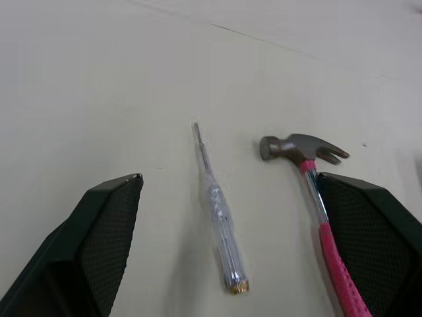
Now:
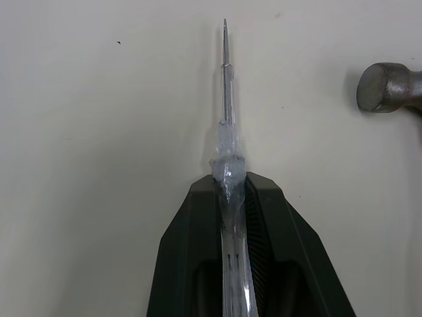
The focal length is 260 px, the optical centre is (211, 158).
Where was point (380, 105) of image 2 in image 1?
[270, 156]
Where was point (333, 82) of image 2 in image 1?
[246, 146]
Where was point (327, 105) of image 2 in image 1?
[245, 157]
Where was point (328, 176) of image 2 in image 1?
[252, 193]
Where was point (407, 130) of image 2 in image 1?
[286, 167]
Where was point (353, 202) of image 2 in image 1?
[267, 205]
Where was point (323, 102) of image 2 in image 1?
[243, 156]
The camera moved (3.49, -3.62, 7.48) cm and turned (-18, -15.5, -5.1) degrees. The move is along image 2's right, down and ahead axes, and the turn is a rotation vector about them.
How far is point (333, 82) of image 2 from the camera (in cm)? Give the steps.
Match in image 1: (246, 146)
Lens distortion: small
Corrected for the turn = (246, 146) rotated by (18, 15.5, 5.1) degrees = (333, 62)
Disparity in y = 62 - 82 = -20 px
Pixels from centre = 62 - 158 = -96 px
Depth = (focal length × move down - pixels from centre × move ahead) / disparity = (260 × (-3.62) - (-96) × 7.48) / (-20) = (-941.2 - (-718.08)) / (-20) = -223.12 / (-20) = 11.2 cm
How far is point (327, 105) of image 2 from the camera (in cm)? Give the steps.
Match in image 1: (245, 157)
Lens distortion: small
Corrected for the turn = (245, 157) rotated by (18, 15.5, 5.1) degrees = (330, 75)
Disparity in y = 75 - 105 = -30 px
Pixels from centre = 75 - 158 = -83 px
Depth = (focal length × move down - pixels from centre × move ahead) / disparity = (260 × (-3.62) - (-83) × 7.48) / (-30) = (-941.2 - (-620.84)) / (-30) = -320.36 / (-30) = 10.7 cm
